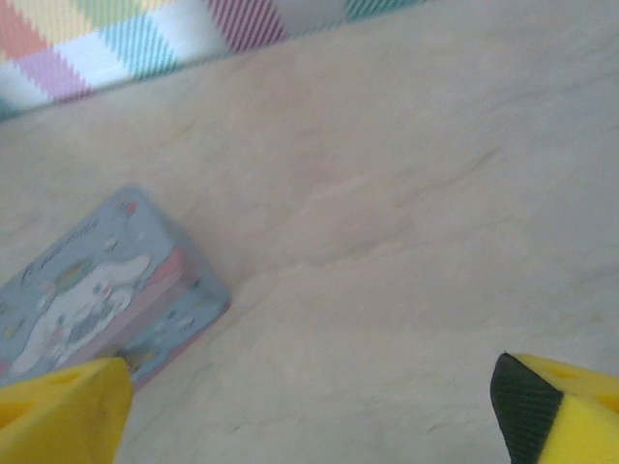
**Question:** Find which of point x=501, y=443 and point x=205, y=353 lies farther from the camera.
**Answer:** point x=205, y=353

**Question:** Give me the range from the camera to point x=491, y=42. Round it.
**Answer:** ~15 inches

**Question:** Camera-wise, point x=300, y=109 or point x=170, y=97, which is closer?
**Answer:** point x=300, y=109

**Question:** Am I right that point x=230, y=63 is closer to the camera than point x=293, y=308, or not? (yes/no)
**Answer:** no

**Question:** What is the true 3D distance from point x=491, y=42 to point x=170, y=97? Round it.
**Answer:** ~16 inches

